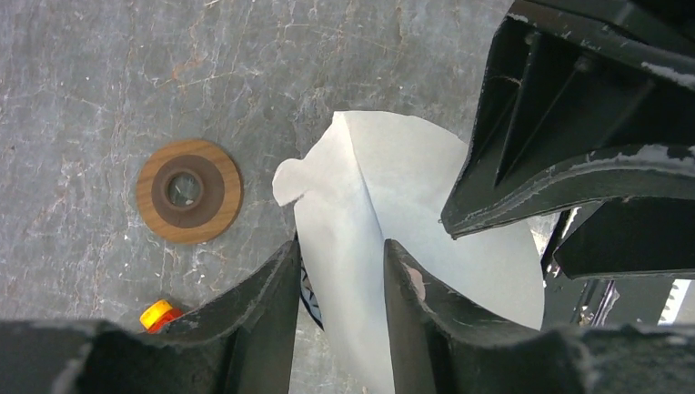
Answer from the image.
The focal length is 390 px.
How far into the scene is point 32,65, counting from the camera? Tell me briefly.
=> 15.5 in or so.
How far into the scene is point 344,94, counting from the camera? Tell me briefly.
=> 15.4 in or so.
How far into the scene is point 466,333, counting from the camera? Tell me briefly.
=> 2.6 in or so.
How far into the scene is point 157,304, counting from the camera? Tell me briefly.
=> 13.9 in or so.
